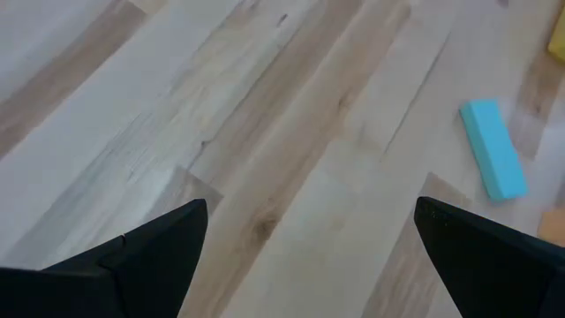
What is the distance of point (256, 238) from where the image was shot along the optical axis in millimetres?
205

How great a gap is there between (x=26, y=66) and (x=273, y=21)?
18.8cm

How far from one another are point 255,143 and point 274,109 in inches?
1.32

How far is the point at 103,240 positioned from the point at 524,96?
399mm

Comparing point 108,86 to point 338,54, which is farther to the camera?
point 338,54

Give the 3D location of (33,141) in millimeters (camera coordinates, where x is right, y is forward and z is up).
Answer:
(-169, 190, 14)

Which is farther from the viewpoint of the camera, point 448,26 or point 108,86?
point 448,26

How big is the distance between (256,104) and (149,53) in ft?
0.299

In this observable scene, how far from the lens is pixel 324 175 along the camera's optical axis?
227 mm

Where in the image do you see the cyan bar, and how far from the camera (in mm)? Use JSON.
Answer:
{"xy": [493, 161], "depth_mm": 247}

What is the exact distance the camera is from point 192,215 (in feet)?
0.301

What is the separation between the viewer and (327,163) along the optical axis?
23.0cm

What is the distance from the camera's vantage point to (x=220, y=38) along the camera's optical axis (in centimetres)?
23.6

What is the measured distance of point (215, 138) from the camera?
216 mm

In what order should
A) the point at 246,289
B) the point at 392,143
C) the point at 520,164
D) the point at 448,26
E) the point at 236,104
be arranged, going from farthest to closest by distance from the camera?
the point at 448,26 > the point at 520,164 > the point at 392,143 > the point at 236,104 > the point at 246,289

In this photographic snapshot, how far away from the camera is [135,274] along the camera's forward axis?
6.5 cm

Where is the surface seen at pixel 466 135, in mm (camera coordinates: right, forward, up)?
(169, 265, 25)

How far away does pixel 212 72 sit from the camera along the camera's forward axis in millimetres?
228
